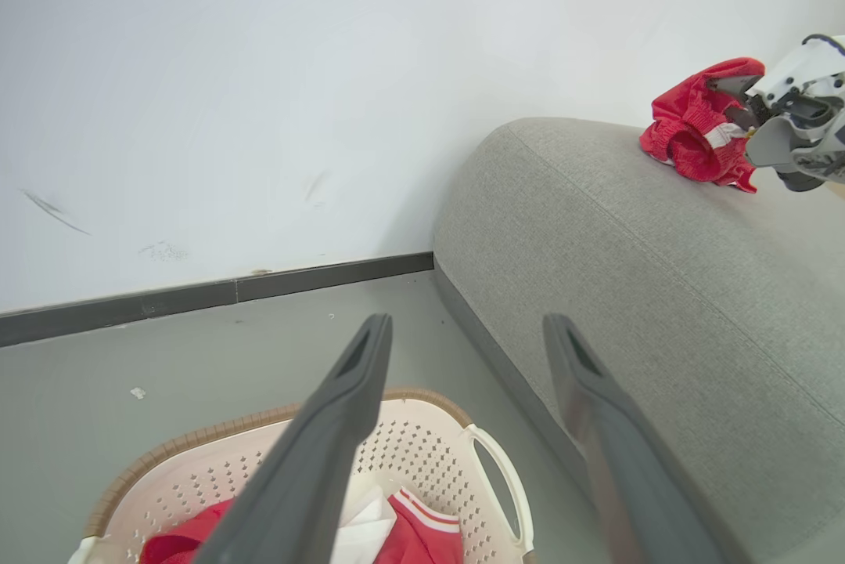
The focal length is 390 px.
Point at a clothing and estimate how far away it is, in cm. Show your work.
Position in the image: (692, 139)
Endpoints: (697, 180), (705, 69)
Span in the image = √((705 - 697)² + (180 - 69)²) = 111 px
True span ≈ 11.4 cm
Distance = focal length × true span / span in the image = 390 × 11.4 / 111 = 40.1 cm
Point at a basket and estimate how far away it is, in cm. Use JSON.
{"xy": [415, 455], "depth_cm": 40.6}
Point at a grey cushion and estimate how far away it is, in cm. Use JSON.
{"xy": [738, 294], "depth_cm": 32.3}
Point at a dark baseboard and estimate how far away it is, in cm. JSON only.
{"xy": [247, 288], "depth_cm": 53.8}
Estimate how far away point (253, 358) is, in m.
0.495
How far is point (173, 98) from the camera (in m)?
0.345
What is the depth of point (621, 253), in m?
0.367
